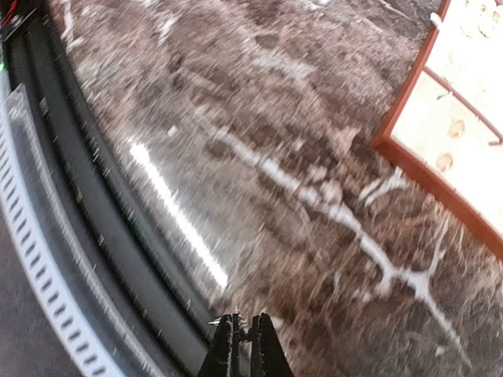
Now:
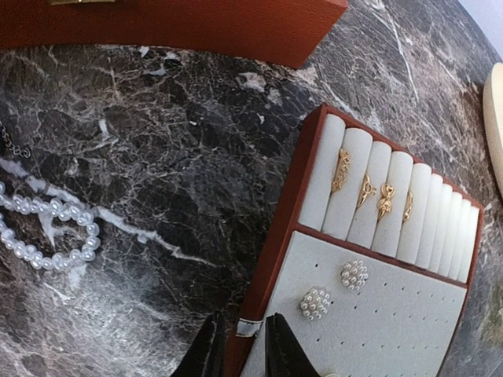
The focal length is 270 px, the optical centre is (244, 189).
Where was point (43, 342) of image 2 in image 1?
[285, 26]
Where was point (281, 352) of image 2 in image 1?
on the gripper
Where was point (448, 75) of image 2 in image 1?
out of view
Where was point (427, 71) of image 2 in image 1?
out of view
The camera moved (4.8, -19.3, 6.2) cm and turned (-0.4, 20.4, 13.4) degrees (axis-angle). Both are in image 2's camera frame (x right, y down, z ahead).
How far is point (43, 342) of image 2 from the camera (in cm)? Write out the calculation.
Match in image 1: (285, 26)
Lens distortion: too large to triangulate
Depth ≈ 9.7 cm
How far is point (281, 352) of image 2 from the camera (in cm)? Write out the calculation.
Match in image 1: it moves with the camera, so can't triangulate
Depth ≈ 6.7 cm
